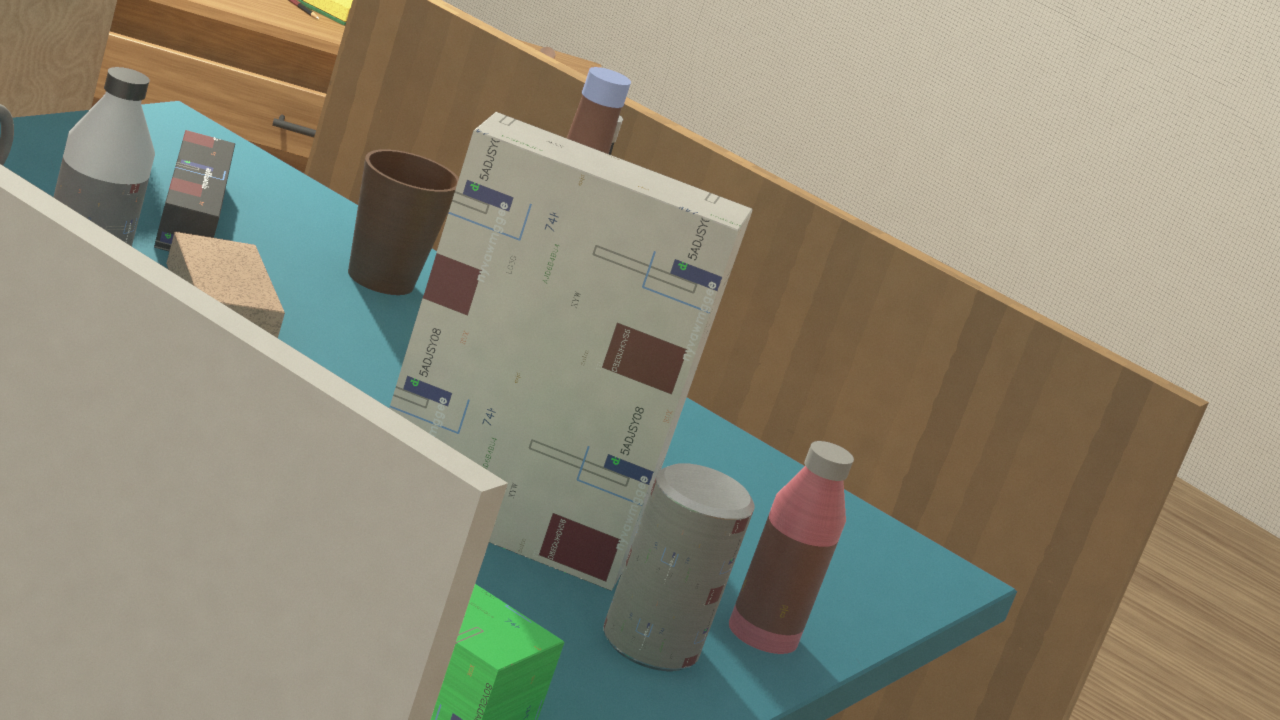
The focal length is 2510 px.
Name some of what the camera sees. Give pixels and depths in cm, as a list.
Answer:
- bottle (793, 553): 166.4 cm
- box (228, 277): 190.6 cm

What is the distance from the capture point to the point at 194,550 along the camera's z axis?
4.068 ft

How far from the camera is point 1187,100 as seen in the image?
4776mm

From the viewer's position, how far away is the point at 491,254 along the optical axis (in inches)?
64.65

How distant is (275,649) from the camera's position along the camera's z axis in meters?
1.220

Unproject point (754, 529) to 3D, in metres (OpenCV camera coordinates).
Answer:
(0.085, 0.125, 1.860)

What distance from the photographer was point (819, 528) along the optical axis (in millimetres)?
1656

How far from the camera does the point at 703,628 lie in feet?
5.313

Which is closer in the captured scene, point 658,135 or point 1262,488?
point 658,135

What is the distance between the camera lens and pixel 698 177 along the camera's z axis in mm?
2277

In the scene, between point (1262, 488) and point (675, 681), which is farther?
point (1262, 488)

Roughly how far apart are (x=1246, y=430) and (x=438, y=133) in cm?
270.9

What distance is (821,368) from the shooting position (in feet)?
7.337

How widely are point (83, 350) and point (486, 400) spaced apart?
45.2cm

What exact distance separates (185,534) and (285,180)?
100.2cm

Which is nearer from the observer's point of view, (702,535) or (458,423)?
(702,535)

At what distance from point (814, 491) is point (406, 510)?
21.41 inches

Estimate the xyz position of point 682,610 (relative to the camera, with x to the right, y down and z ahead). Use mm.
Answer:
(27, 160, 1601)
